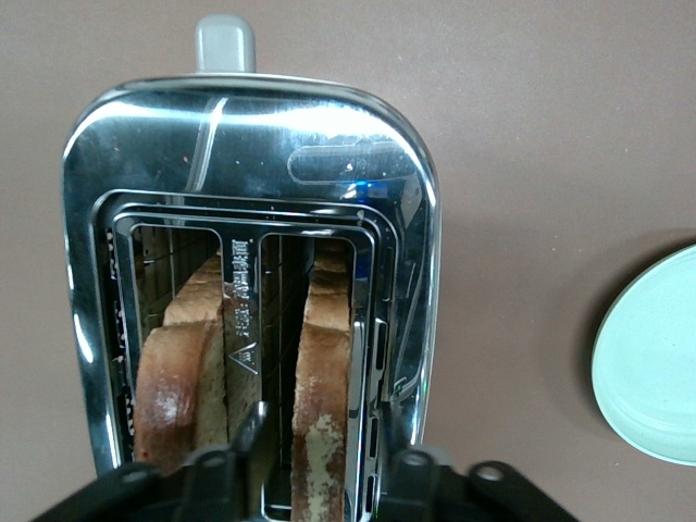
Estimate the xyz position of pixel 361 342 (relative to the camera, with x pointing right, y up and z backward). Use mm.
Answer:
(4, -31, -169)

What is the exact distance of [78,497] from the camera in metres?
0.100

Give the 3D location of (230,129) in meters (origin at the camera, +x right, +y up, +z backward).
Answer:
(-0.042, 0.047, -0.146)

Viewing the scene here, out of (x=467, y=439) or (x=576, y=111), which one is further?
(x=467, y=439)

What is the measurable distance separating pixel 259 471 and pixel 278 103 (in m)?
0.122

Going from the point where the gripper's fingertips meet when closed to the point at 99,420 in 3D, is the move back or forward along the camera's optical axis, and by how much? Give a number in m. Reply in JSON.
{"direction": "forward", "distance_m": 0.023}

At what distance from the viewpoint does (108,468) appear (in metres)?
0.193

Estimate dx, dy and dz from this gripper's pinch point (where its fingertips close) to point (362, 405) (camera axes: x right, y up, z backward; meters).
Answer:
(0.015, 0.003, -0.013)

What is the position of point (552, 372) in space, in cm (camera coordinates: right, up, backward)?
(17.4, -9.2, -36.1)

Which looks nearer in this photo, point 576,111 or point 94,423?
point 94,423

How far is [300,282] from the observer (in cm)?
20.8

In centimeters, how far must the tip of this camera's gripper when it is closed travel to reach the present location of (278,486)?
6.4

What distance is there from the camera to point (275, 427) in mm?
195

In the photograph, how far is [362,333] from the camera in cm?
16.8

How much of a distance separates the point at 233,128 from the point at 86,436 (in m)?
0.417

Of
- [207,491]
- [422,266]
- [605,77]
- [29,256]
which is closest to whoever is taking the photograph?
[207,491]

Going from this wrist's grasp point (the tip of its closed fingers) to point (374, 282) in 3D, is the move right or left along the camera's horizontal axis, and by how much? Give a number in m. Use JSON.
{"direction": "right", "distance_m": 0.019}

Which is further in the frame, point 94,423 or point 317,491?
point 94,423

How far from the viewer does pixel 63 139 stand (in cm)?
33.9

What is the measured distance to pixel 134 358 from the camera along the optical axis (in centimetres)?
18.0

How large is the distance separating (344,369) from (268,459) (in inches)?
1.74

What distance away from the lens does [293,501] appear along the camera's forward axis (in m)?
0.138

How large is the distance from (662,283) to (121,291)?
370mm

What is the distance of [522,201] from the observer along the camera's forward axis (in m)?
0.324

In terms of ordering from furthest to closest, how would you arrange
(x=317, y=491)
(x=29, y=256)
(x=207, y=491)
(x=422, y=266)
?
(x=29, y=256) → (x=422, y=266) → (x=317, y=491) → (x=207, y=491)

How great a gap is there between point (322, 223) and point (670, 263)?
29.8 centimetres

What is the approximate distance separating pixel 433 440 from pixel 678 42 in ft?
1.190
